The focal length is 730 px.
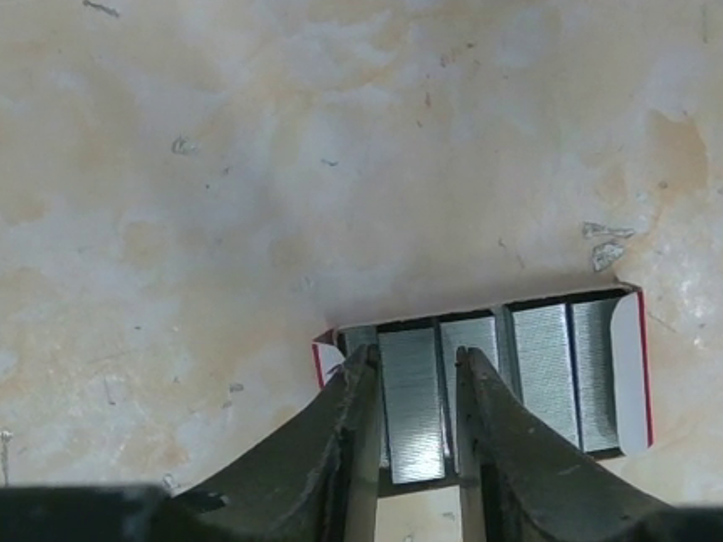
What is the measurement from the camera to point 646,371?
6.36 inches

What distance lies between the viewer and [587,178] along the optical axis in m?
0.158

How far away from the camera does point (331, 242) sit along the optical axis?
16.1 centimetres

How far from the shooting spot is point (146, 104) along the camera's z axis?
154mm

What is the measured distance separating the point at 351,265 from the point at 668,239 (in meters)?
0.073

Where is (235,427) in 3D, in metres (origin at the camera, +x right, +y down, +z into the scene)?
(-0.029, 0.036, 0.171)

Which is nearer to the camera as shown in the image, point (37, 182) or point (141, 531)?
point (141, 531)

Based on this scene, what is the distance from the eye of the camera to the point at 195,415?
17.0 centimetres

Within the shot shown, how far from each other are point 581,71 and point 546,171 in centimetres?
2.3

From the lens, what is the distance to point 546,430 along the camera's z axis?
0.323 feet

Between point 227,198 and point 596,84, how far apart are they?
0.084 meters

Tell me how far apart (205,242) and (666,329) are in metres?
0.108

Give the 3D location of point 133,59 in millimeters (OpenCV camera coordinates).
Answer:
(-46, -43, 152)

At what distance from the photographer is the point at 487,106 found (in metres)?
0.155

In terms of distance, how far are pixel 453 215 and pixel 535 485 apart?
8.9 cm

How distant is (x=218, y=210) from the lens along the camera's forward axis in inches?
6.26

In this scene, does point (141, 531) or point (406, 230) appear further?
point (406, 230)

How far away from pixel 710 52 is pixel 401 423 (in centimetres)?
10.6

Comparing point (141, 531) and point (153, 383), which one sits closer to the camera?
point (141, 531)

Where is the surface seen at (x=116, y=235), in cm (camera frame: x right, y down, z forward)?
(-5.2, -0.8, 16.0)

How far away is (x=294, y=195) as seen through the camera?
0.159 metres
